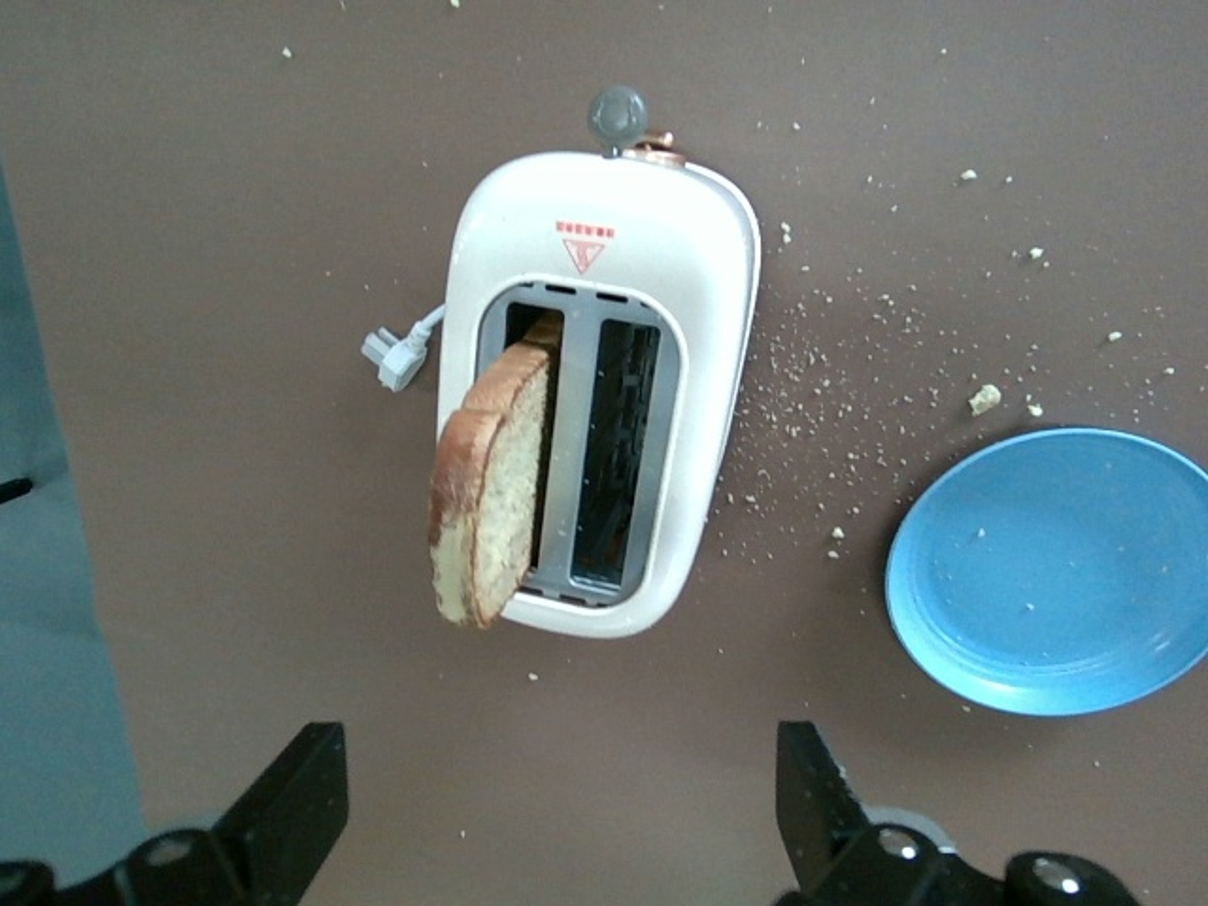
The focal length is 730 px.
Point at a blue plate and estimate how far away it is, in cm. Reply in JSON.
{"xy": [1046, 584], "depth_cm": 46.3}
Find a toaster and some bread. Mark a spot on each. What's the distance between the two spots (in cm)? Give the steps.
Toaster: at (627, 240), depth ≈ 28.7 cm
Bread: at (493, 452), depth ≈ 26.4 cm
Gap in the image plane ≈ 9.7 cm
Depth gap = 28.7 - 26.4 = 2.3 cm
Straight-line distance = √(gap in the image plane² + depth gap²) = √(9.7² + 2.3²) = 10.0 cm
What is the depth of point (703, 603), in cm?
52.2
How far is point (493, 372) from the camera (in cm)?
28.9
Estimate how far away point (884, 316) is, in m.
0.431
